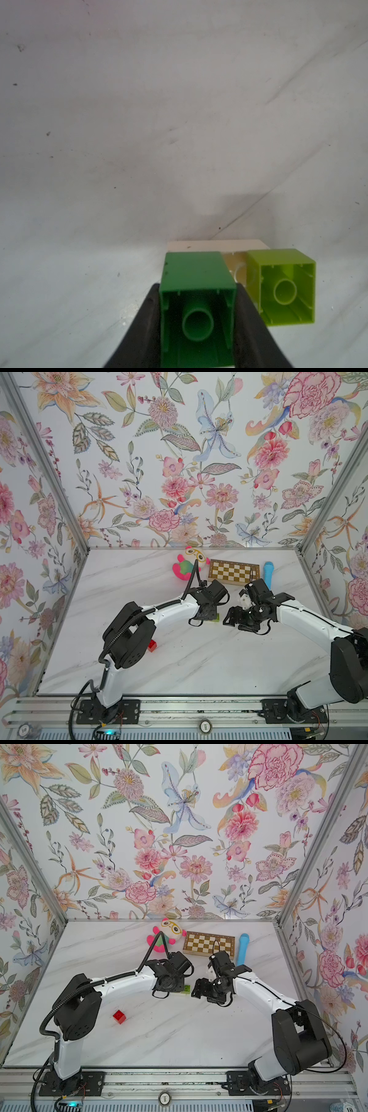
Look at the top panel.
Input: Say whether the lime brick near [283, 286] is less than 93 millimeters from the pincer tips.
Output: Yes
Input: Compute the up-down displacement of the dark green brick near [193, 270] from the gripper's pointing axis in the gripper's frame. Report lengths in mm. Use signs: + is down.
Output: -10
